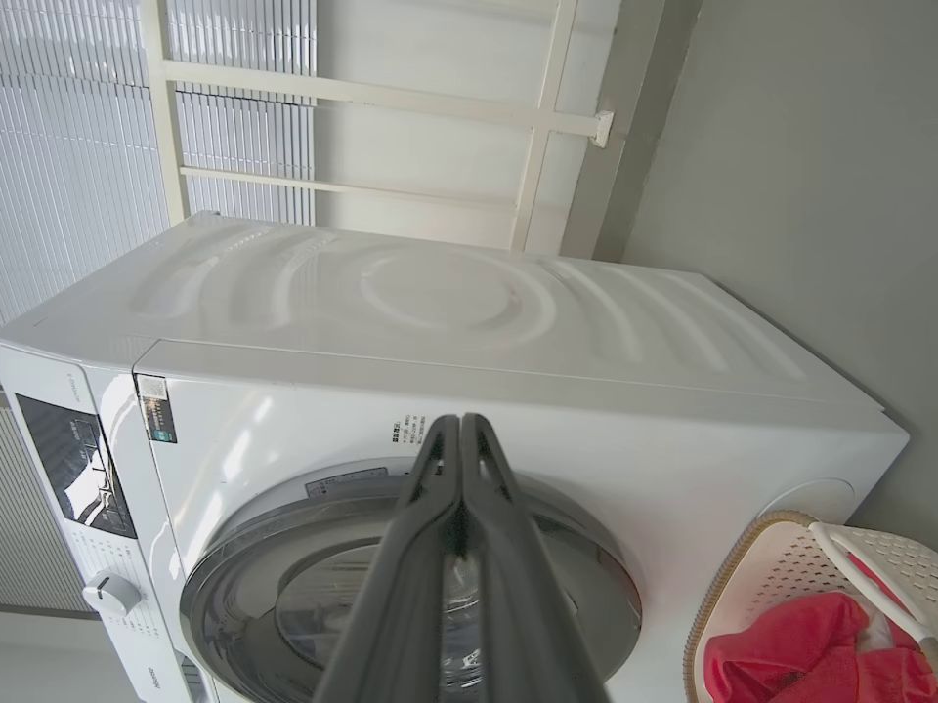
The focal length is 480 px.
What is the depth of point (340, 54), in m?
1.070
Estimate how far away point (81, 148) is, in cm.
115.1
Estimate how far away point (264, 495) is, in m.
0.424
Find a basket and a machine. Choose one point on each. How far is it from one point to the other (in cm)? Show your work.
Basket: pixel (787, 562), depth ≈ 45.6 cm
Machine: pixel (232, 379), depth ≈ 37.9 cm
Gap in the image plane ≈ 53.1 cm
Depth gap = 45.6 - 37.9 = 7.7 cm
Straight-line distance = √(gap in the image plane² + depth gap²) = √(53.1² + 7.7²) = 53.7 cm
